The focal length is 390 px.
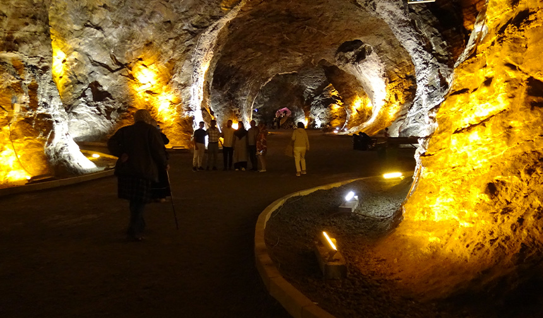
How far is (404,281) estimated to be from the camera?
385 centimetres

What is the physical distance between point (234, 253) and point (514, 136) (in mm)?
3192

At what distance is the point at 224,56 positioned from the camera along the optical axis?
2588 cm

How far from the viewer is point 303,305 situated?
10.2 ft

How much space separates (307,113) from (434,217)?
45112mm

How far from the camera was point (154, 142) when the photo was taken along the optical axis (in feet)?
16.0

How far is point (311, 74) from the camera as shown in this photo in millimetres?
44000

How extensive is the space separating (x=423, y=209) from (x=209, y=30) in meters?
16.3

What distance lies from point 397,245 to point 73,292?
341 centimetres

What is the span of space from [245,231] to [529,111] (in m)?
3.66

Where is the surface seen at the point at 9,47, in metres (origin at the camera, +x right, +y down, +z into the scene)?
(-6.38, -2.71, 9.50)

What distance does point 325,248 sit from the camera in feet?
14.4

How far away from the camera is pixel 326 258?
414cm

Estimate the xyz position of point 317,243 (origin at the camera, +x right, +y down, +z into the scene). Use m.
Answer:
(0.56, 1.03, 4.76)

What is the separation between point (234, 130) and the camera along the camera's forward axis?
37.0ft

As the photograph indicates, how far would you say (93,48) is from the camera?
56.5 feet

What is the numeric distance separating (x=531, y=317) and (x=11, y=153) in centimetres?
1040

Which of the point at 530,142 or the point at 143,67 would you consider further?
the point at 143,67

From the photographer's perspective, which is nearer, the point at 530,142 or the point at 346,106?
the point at 530,142

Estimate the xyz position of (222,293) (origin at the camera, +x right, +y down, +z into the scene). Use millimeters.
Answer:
(-454, 1244, 3615)

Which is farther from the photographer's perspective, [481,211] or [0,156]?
[0,156]

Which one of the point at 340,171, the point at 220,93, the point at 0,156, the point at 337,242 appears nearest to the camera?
the point at 337,242

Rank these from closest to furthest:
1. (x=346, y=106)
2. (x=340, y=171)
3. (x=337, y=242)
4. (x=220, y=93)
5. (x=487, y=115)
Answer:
(x=487, y=115), (x=337, y=242), (x=340, y=171), (x=220, y=93), (x=346, y=106)
